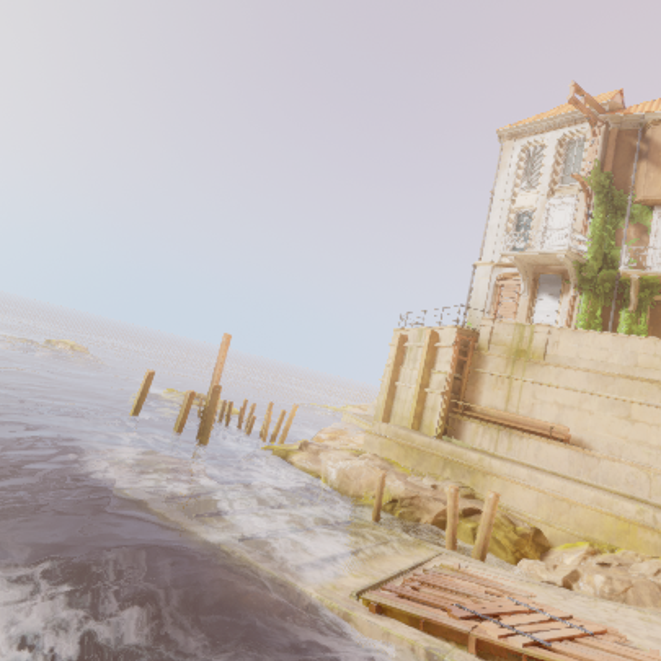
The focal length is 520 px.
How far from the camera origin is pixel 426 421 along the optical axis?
82.9 feet

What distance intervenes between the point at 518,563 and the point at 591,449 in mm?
5246

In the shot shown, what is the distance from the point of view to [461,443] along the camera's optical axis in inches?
925

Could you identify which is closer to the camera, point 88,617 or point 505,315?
point 88,617

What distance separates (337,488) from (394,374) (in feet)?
30.5

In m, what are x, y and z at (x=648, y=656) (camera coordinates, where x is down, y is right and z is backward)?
(5.51, 5.36, -10.27)

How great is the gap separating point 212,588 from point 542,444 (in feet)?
48.0

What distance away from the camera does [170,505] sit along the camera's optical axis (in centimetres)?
1498

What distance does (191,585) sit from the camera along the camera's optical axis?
11830mm

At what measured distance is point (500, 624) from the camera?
10528 mm

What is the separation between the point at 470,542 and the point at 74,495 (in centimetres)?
1309

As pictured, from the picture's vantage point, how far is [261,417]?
48.7m

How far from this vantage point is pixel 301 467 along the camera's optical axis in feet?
77.4

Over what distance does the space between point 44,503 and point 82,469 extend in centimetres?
321

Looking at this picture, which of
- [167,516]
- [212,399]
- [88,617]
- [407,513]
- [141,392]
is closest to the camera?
[88,617]

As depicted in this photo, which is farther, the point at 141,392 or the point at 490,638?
the point at 141,392

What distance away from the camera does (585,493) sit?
62.2 feet

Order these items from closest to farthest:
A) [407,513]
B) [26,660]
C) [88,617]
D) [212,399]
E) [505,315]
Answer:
[26,660]
[88,617]
[407,513]
[212,399]
[505,315]

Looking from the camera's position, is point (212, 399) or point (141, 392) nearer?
point (212, 399)

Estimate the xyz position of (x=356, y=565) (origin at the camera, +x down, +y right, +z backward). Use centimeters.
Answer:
(572, 54, -1374)

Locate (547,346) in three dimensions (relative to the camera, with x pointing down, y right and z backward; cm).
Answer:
(53, 872, -2264)

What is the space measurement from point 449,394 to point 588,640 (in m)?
13.8

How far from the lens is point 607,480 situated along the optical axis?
20.2 m
